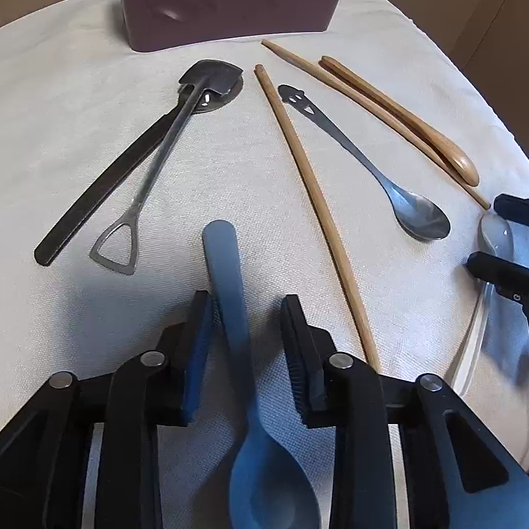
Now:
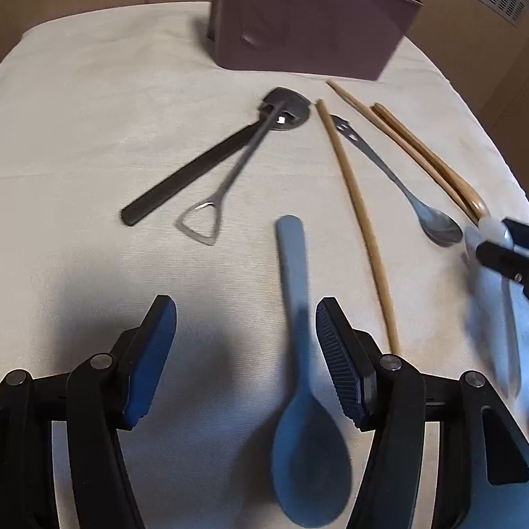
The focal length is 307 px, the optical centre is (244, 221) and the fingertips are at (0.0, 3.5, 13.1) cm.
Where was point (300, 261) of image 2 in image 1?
[232, 279]
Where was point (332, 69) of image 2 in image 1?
[270, 26]
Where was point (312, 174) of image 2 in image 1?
[248, 160]
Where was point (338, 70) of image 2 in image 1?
[277, 26]
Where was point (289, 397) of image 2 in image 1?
[241, 438]
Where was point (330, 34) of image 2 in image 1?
out of view
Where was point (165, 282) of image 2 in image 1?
[87, 324]
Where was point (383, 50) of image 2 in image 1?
out of view
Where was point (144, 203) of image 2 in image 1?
[57, 235]
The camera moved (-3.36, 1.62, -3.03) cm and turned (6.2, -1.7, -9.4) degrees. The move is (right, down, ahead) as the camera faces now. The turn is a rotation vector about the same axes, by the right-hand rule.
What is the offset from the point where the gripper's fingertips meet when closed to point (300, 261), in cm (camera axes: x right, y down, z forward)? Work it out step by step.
Match in image 1: (232, 279)
Lens distortion: small
With the camera's turn undone = (232, 279) rotated by (-6.2, 1.7, 9.4) degrees = (229, 312)
Shift in x = 229 - 300 = -71 px
Pixels from centre = 229 - 244 = -15 px
Depth = (focal length * move right - pixels from centre * move ahead) / shift = (307 * (-3.36) - (-15) * (-3.03)) / (-71) = (-1031.52 - 45.45) / (-71) = -1076.97 / (-71) = 15.2 cm
Right of the camera = (x - centre x) * depth / focal length = (300 - 244) * 15.2 / 307 = 2.8 cm
Down from the camera = (y - centre y) * depth / focal length = (261 - 221) * 15.2 / 307 = 2.0 cm
Offset = (right, down, depth) - fingertips = (2.8, 2.0, 15.2) - (0.0, 3.5, 13.1) = (2.8, -1.5, 2.1) cm
Would closing now pinch that exact spot? no
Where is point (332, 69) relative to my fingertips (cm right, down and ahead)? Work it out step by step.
Match in image 1: (270, 26)
Lens distortion: too large to triangulate
Depth ≈ 25.7 cm
Right of the camera ≈ 8.4 cm
Down from the camera ≈ -14.4 cm
Offset = (right, down, depth) - fingertips = (8.4, -14.4, 25.7) - (0.0, 3.5, 13.1) = (8.4, -17.9, 12.6) cm
Would closing now pinch that exact spot? no
